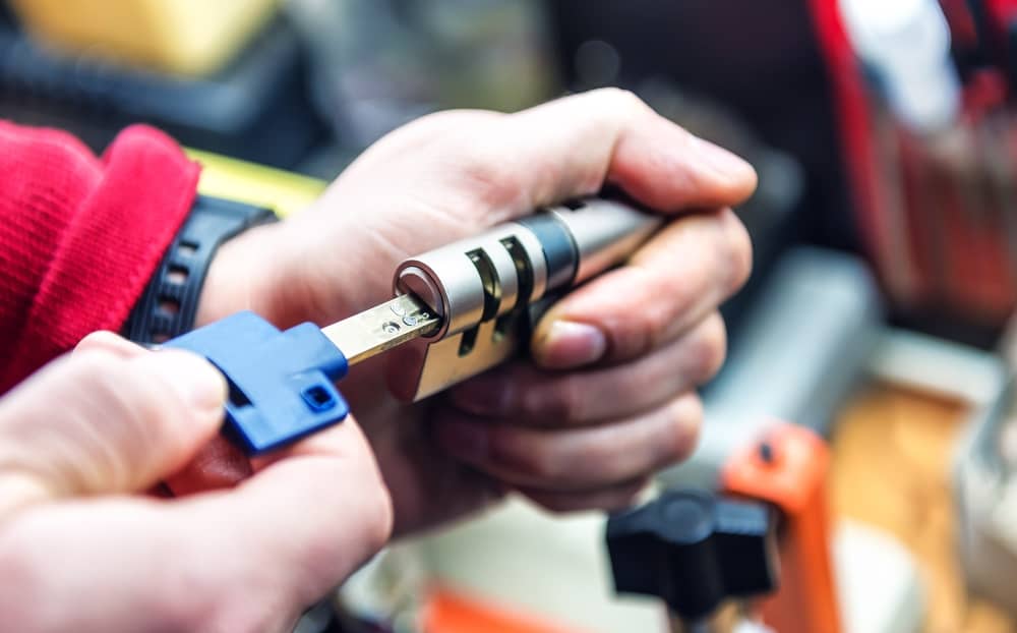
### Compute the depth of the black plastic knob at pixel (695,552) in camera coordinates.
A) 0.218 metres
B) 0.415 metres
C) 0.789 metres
B

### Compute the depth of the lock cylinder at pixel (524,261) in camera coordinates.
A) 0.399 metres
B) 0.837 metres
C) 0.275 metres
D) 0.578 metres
A

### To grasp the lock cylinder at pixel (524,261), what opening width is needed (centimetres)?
1.9 centimetres

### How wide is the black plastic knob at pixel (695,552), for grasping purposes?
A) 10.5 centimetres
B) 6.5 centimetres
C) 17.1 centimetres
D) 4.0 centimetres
D

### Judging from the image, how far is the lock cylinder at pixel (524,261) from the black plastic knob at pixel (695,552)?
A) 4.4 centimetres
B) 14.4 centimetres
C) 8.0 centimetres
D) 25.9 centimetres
C

